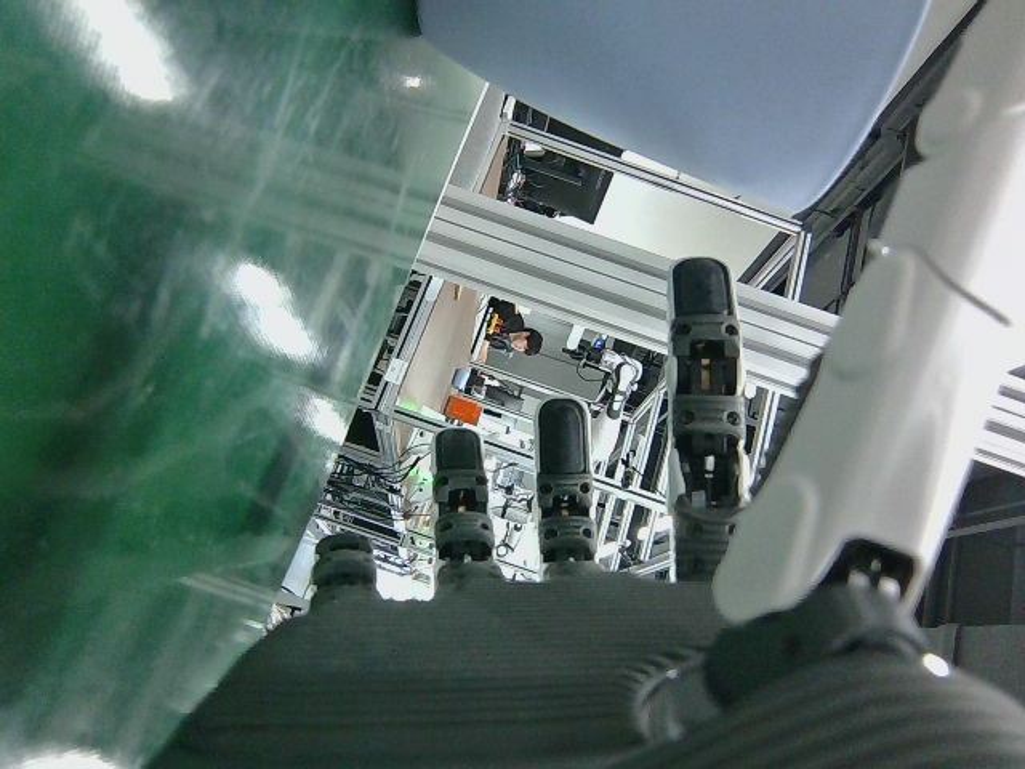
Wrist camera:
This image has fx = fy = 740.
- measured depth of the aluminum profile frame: 529 mm
